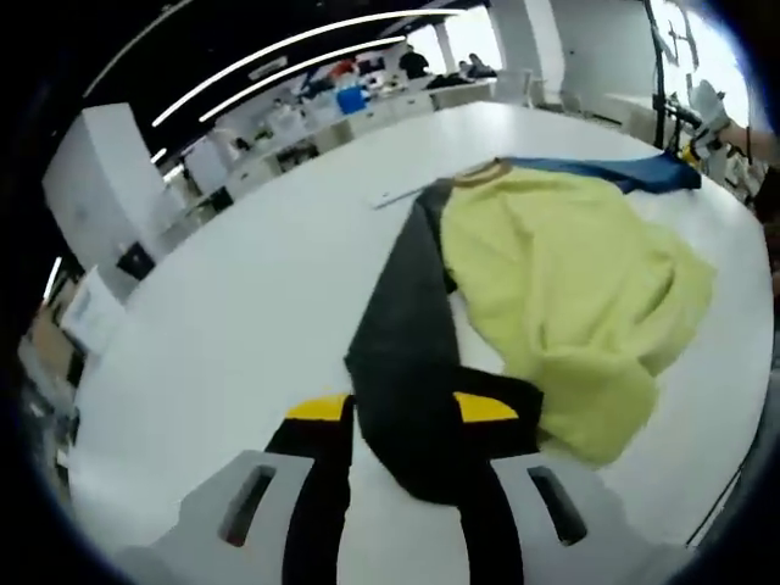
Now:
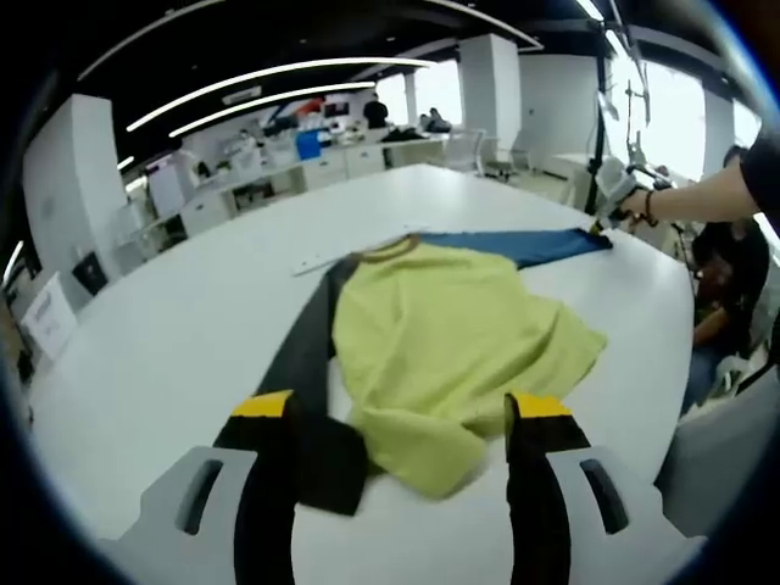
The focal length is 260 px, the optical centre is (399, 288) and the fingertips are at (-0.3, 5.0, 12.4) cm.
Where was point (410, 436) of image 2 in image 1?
[594, 380]
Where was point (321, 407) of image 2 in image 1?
[451, 357]
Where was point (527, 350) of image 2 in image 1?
[666, 274]
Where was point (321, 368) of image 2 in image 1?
[443, 305]
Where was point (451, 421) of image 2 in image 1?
[626, 355]
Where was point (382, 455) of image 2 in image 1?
[553, 412]
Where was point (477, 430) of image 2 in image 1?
[648, 365]
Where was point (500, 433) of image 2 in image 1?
[662, 367]
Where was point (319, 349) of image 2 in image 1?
[434, 282]
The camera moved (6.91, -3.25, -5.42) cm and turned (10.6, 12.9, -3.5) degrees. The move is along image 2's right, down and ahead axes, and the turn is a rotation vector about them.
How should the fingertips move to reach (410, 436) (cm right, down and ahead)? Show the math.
Same point in image 1: (594, 380)
Lens distortion: too large to triangulate
Estimated depth ≈ 16.8 cm
Right of the camera ≈ 0.8 cm
Down from the camera ≈ 10.9 cm
Offset = (right, down, depth) − fingertips = (0.8, 10.9, 16.8) − (-0.3, 5.0, 12.4) = (1.1, 5.9, 4.4) cm
Would closing now pinch that exact spot? no
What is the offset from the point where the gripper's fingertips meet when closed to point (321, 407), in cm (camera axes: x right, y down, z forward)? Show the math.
Same point in image 1: (451, 357)
Lens distortion: too large to triangulate
Estimated depth ≈ 22.2 cm
Right of the camera ≈ -7.5 cm
Down from the camera ≈ 11.5 cm
Offset = (right, down, depth) − fingertips = (-7.5, 11.5, 22.2) − (-0.3, 5.0, 12.4) = (-7.2, 6.5, 9.8) cm
Would closing now pinch that exact spot? no
